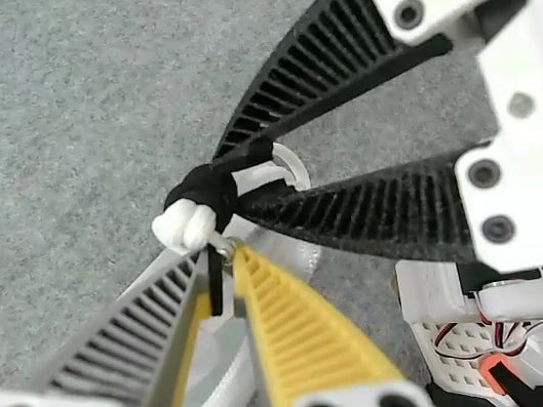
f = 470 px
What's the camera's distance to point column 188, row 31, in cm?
36.3 centimetres.
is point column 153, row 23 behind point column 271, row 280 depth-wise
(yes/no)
Yes.
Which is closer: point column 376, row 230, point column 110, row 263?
Point column 376, row 230.
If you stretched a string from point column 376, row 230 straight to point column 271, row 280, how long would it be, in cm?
2.8 centimetres.
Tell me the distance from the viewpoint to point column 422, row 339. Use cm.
30.6 centimetres.
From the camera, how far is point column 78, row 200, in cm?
32.0 centimetres.
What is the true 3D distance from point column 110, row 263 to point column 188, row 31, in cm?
19.0 centimetres.
